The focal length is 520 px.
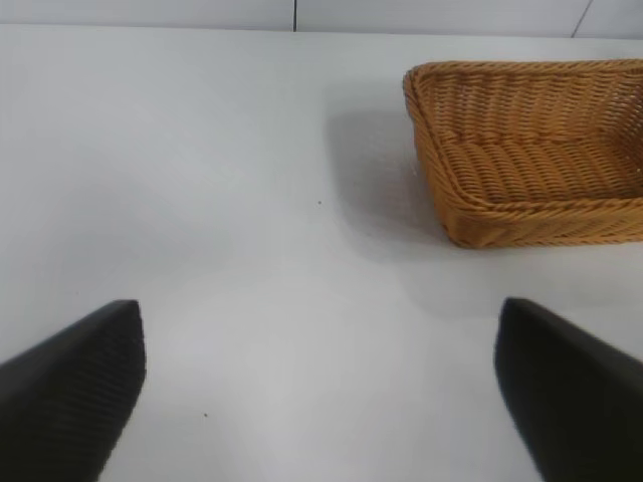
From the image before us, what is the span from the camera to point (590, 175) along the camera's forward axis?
0.52 metres

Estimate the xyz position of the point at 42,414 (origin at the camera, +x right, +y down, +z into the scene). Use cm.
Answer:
(-4.5, 3.0, 8.3)

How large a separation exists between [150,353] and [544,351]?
326mm

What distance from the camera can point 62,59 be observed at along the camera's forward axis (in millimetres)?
601

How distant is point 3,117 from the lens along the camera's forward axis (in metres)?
0.53

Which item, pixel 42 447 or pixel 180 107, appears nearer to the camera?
pixel 42 447

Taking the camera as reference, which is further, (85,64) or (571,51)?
(571,51)

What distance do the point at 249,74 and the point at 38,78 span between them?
0.23m

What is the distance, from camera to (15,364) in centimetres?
8.7

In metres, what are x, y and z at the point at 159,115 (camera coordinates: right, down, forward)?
(-0.178, -0.118, 0.552)

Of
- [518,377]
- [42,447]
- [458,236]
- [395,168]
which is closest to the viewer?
[42,447]

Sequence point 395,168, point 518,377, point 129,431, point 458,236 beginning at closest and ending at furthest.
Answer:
point 518,377 → point 129,431 → point 458,236 → point 395,168

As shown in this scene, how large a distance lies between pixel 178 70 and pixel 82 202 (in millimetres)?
217

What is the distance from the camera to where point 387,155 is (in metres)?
0.54

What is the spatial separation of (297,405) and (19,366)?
0.29 m

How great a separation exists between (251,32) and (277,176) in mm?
263

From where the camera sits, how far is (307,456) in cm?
33.5

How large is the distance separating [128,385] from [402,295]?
1.077 feet

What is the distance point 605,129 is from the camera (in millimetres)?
557

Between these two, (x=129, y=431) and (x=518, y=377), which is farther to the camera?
(x=129, y=431)

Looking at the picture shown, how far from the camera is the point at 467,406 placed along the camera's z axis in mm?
366

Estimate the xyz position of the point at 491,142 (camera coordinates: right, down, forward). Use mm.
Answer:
(171, -89, 543)

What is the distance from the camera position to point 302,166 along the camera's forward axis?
0.52m
